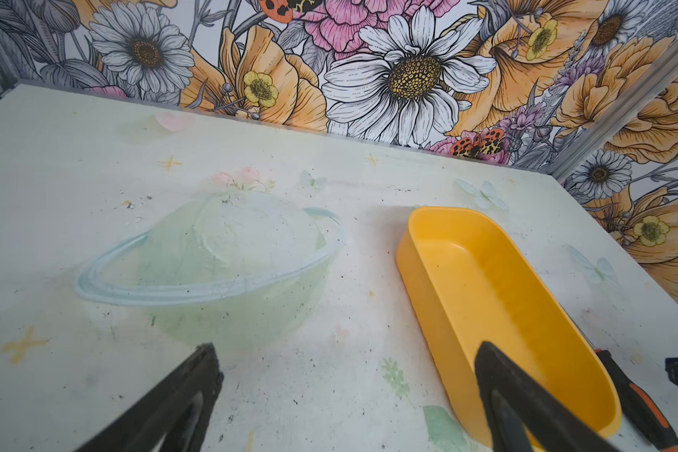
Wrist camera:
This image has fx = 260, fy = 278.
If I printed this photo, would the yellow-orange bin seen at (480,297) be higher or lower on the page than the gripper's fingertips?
higher

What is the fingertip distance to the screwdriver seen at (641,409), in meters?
~0.44 meters

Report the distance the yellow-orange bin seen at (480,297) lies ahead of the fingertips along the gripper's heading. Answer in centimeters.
~22 centimeters

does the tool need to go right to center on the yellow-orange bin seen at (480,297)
yes

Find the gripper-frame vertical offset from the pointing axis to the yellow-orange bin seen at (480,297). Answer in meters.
0.18 meters down

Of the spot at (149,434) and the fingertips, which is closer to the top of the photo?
the fingertips

